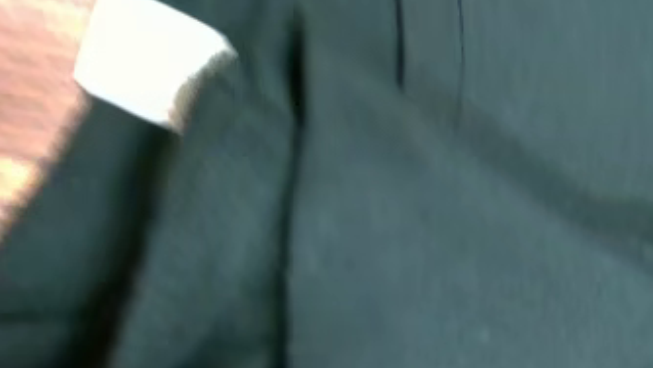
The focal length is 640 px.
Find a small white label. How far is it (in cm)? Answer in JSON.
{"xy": [151, 49], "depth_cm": 16.7}
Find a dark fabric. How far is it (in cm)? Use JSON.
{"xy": [589, 200], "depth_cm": 23.0}
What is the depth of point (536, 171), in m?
0.219
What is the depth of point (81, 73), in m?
0.161
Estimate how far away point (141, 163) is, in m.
0.170
